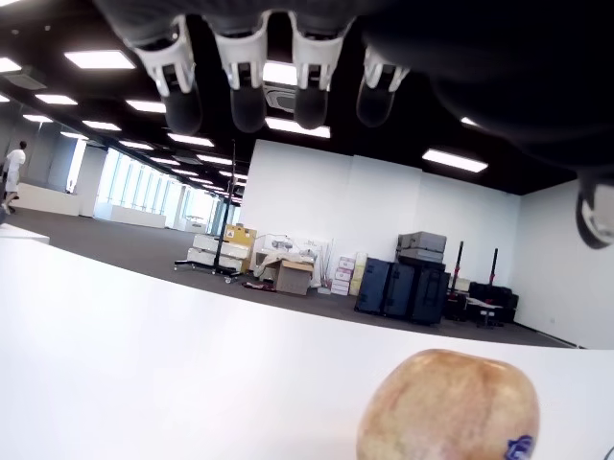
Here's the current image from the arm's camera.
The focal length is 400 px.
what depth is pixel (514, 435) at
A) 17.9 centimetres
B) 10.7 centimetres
B
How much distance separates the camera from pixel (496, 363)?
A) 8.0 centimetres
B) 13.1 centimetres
B
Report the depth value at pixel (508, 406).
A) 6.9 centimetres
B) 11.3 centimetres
B
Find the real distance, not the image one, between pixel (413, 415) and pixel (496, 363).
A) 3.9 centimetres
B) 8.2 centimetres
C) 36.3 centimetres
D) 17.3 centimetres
A
